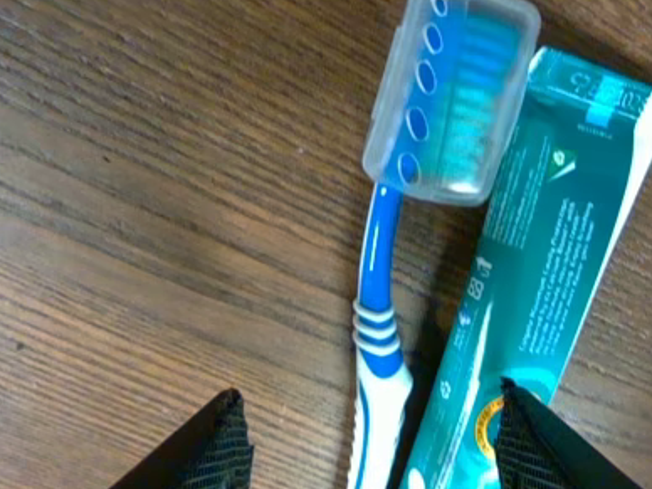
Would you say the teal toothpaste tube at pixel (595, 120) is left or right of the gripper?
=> right
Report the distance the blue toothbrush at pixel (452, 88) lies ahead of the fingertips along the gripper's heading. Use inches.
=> 0.8
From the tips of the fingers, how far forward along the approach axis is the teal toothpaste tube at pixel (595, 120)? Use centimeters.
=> 2.7
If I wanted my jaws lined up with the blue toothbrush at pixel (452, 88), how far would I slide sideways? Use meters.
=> right 0.013
